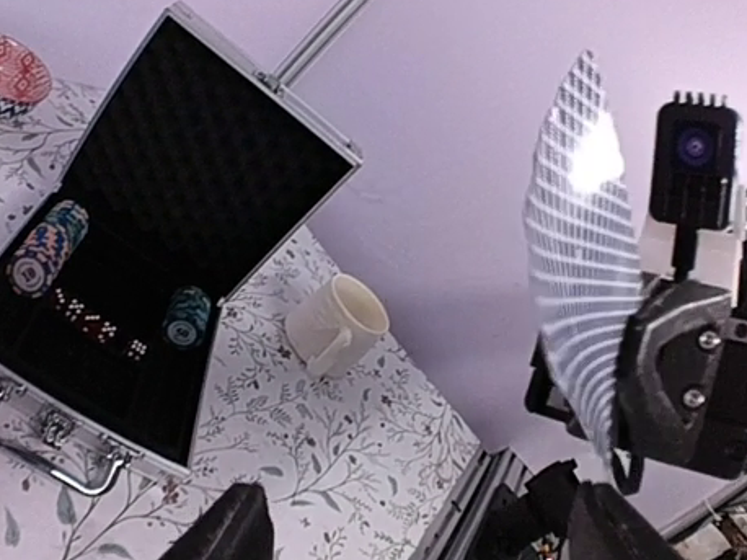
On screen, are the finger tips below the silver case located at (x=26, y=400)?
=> Yes.
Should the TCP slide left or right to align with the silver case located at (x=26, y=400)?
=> The silver case is positioned to the gripper's left.
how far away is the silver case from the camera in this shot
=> In this image, the depth of the silver case is roughly 29.5 cm.
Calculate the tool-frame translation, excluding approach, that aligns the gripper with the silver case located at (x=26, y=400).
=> To center the silver case located at (x=26, y=400) on the tool axis, the gripper moves 26.2 cm left and 14.2 cm down.
